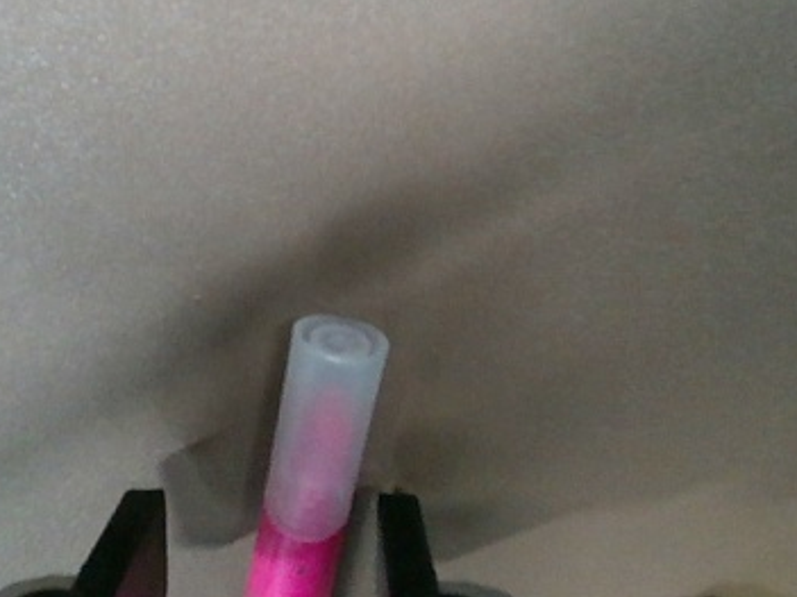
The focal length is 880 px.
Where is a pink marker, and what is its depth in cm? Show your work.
Location: (305, 584)
Opposite edges: (255, 545), (340, 560)
Size in the image = sqrt((340 - 255)^2 + (560 - 545)^2) = 86 px
Physical size ≈ 1.5 cm
Distance = focal length * physical size / size in the image = 880 * 1.5 / 86 = 15.3 cm
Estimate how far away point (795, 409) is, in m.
0.147
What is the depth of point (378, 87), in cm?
13.4
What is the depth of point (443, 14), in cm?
12.9
